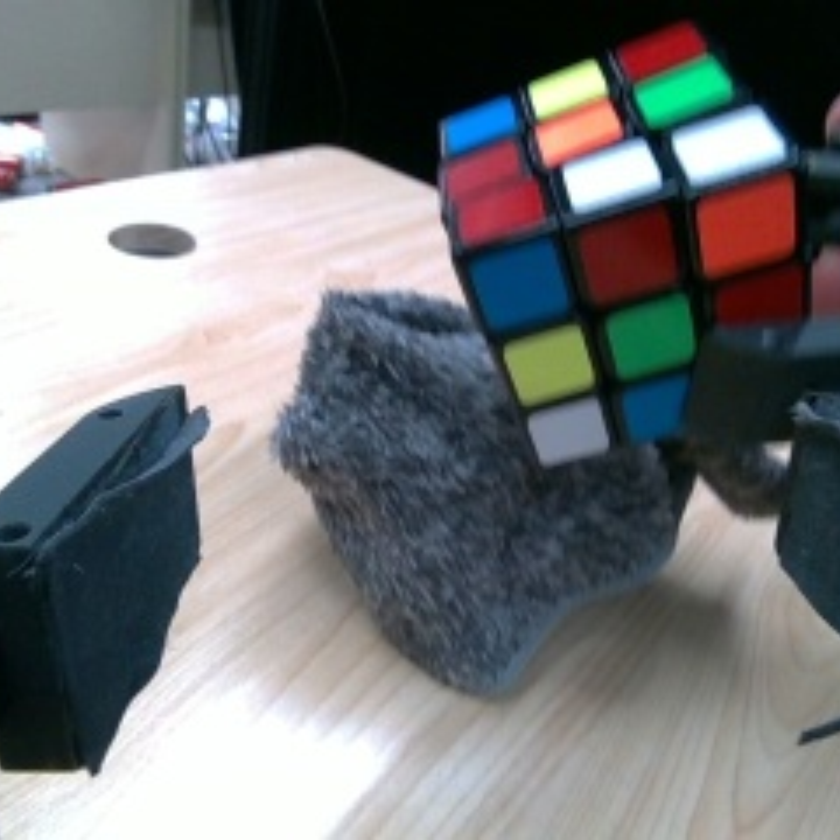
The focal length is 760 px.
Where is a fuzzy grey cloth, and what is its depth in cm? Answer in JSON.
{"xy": [481, 540], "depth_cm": 21.1}
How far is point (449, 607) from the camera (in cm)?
21.8
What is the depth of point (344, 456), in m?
0.207
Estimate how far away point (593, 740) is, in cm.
22.5
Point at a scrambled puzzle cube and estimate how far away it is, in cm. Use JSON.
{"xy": [617, 169], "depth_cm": 13.5}
